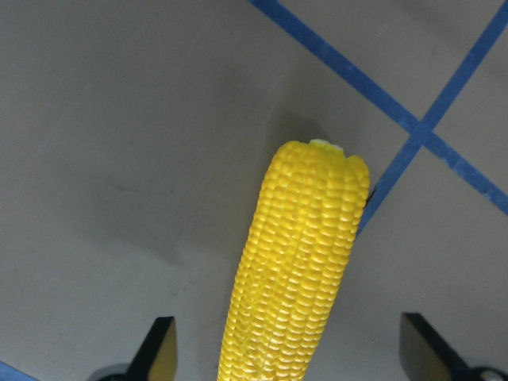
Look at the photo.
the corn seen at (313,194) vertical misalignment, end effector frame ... up: 56 mm
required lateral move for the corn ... right
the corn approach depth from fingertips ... 6 mm
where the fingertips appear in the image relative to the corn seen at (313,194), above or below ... below
